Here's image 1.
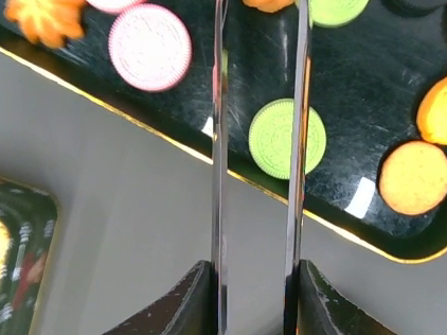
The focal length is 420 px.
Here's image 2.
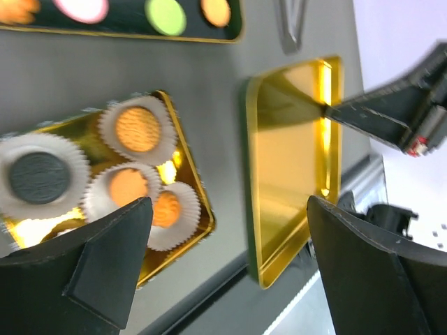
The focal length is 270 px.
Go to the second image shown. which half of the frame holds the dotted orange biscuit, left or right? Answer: Left.
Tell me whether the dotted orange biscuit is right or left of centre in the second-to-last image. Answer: Right.
